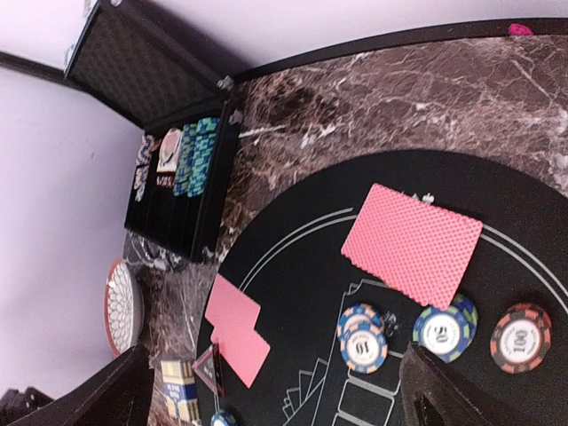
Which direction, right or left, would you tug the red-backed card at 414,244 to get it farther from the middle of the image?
right
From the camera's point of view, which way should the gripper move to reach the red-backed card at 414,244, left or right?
right
